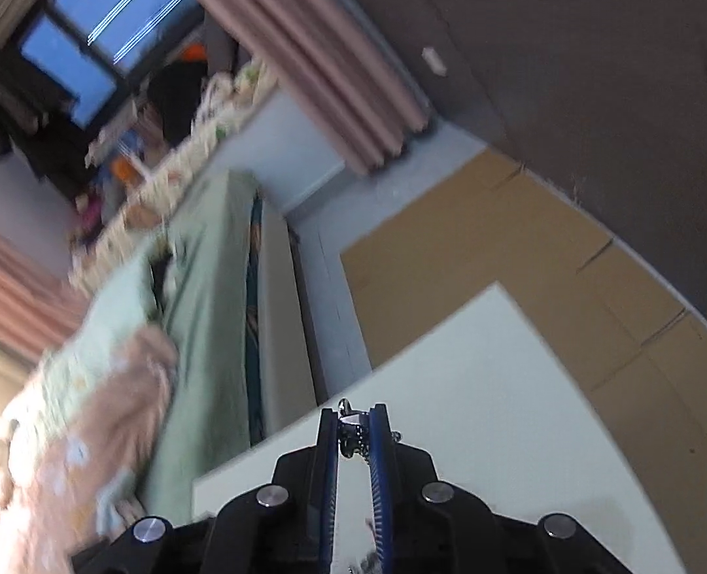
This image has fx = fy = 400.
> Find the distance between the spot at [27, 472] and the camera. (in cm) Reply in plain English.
Relative to the camera, the spot at [27, 472] sits at a depth of 96.7 cm.
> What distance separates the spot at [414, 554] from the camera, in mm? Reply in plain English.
The z-distance from the camera to the spot at [414, 554] is 64 mm.
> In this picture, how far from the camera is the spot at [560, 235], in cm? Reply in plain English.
The spot at [560, 235] appears at a camera distance of 91.1 cm.
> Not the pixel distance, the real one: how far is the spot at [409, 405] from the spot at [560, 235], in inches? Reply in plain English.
The 3D distance between the spot at [409, 405] and the spot at [560, 235] comes to 30.4 in.
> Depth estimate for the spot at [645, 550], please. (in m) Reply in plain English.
The spot at [645, 550] lies at roughly 0.150 m from the camera.
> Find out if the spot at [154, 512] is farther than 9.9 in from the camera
Yes.
